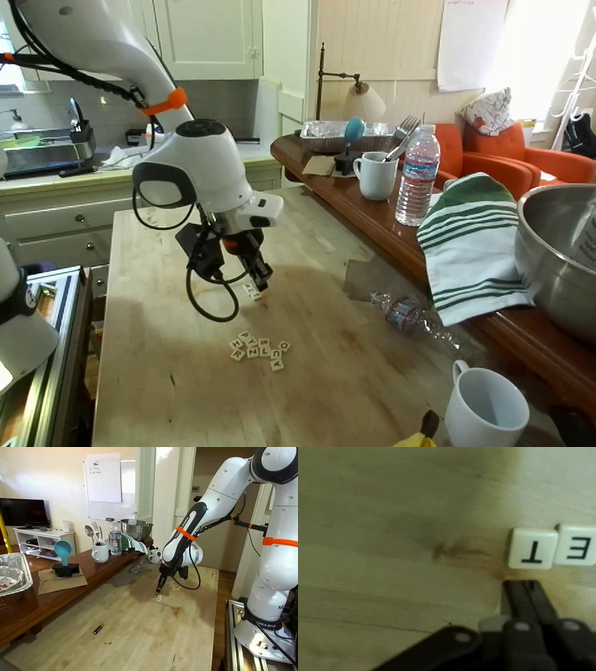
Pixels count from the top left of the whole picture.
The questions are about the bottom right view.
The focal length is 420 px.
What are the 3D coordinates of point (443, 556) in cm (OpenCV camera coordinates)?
(-0.2, -0.1, 18.5)

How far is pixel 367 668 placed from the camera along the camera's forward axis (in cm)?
22.7

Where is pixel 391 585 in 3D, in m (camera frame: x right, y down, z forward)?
(-0.026, 0.012, 0.195)

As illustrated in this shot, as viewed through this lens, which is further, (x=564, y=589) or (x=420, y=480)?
(x=564, y=589)

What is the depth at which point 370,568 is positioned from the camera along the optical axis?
189 millimetres

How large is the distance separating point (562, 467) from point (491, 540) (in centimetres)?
4.1

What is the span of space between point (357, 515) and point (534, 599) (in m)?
0.078

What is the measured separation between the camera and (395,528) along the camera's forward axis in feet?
0.580

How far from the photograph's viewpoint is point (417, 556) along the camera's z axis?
18.5cm

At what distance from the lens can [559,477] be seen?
0.164 m

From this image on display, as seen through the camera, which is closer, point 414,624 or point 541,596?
point 541,596

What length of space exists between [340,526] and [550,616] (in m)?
0.093

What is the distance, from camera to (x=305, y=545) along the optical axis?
18.2 centimetres

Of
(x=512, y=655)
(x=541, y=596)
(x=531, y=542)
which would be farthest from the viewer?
(x=531, y=542)

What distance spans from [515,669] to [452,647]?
2.2cm

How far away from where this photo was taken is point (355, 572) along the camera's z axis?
19.0 centimetres

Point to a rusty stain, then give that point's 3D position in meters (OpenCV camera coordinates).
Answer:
(460,550), at (0.006, -0.004, 0.183)

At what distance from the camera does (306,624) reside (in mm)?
208
